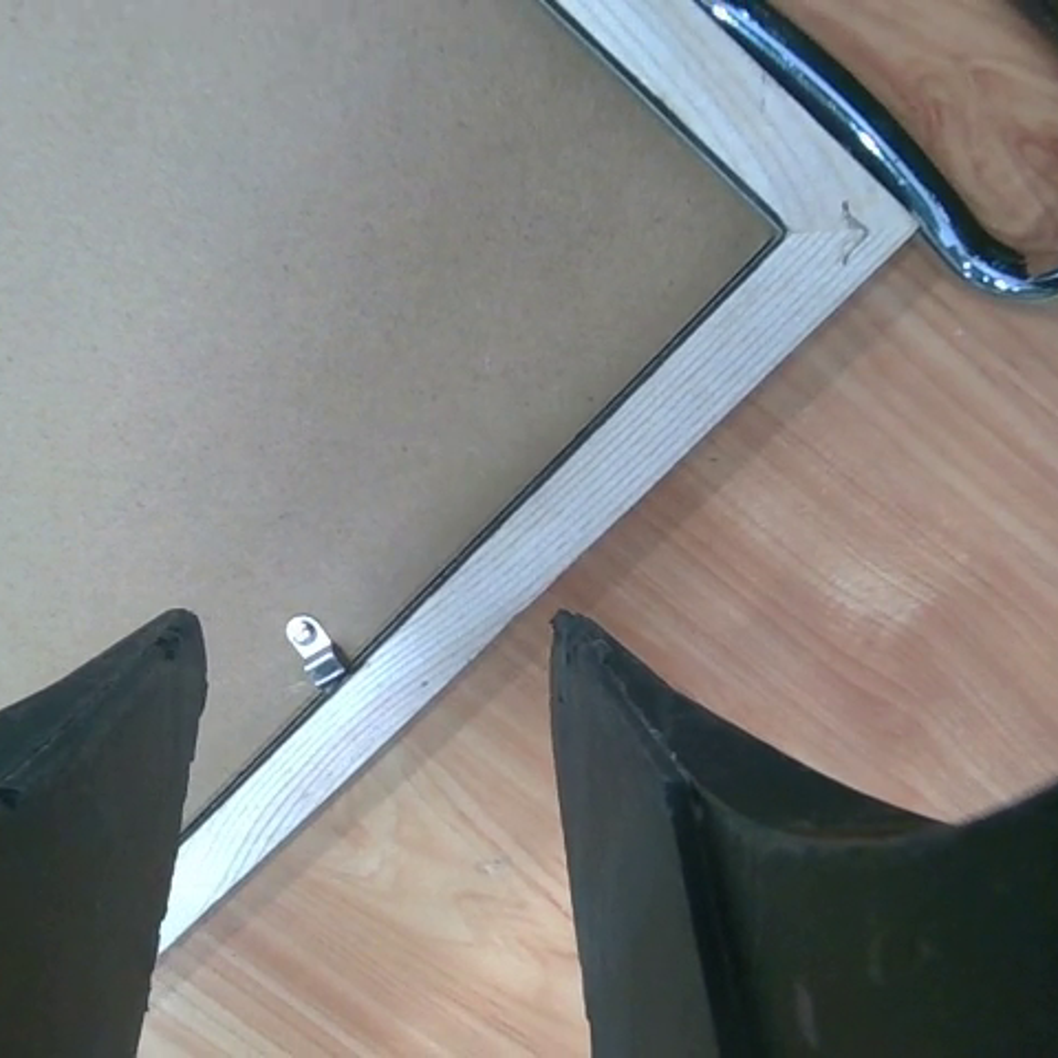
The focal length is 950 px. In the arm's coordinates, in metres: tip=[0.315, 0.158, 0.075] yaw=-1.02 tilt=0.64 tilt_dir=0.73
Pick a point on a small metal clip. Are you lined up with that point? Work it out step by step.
Small metal clip: at (325, 666)
Going straight down, the gripper lands at: (416, 537)
Gap right in the picture ≈ -0.022 m
Gap up in the picture ≈ -0.031 m
Picture right, in the arm's axes = (cos(yaw), sin(yaw)) = (cos(-1.02), sin(-1.02)) = (0.523, -0.852)
Picture up, in the arm's axes = (-sin(yaw), cos(yaw)) = (0.852, 0.523)
Move = gap right × picture right + gap up × picture up = -0.022 × (0.523, -0.852) + (-0.031) × (0.852, 0.523) = (-0.038, 0.003) m
New position = tip + move = (0.315, 0.158) + (-0.038, 0.003) = (0.277, 0.161) m
Distance to move = √((-0.038)² + 0.003²) = 0.038 m
Lined up (within 0.02 m)? 0.038 ≥ 0.02, so no
